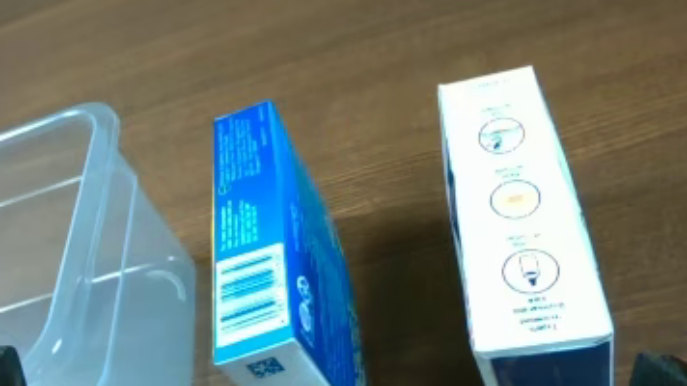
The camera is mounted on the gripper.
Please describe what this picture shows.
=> The picture shows a clear plastic container, a blue carton with a barcode and a carton with a white face bearing circular illustrations, all resting on a brown wood-grain surface.
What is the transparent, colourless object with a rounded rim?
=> It is a clear plastic container.
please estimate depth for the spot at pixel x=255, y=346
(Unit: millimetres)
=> Approximately 170mm
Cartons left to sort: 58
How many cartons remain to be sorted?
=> There are 58 cartons left to sort.
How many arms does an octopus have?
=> An octopus has eight arms.
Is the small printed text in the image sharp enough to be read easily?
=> No, the image is somewhat blurry, and the small printed text is difficult to read.
